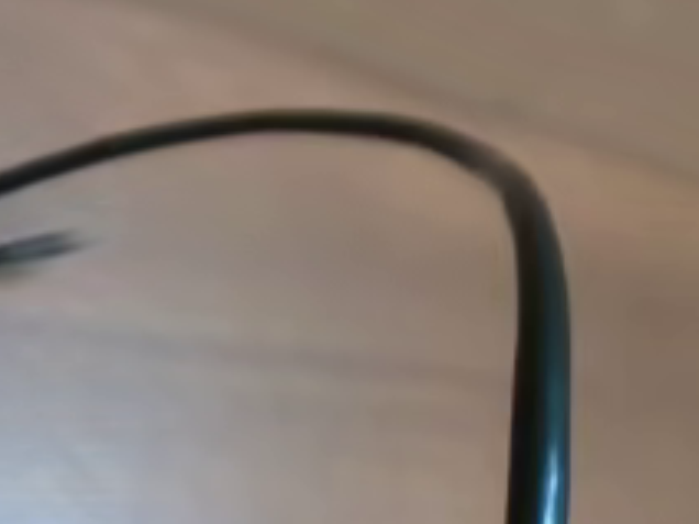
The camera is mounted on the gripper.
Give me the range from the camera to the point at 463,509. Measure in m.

0.490 m.

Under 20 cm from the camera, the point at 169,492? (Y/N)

N.

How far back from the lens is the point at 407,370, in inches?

20.0 in.

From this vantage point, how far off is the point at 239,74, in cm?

52.9 cm.

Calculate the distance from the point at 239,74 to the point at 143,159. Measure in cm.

7.5 cm.

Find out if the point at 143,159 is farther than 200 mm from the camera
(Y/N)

Y.

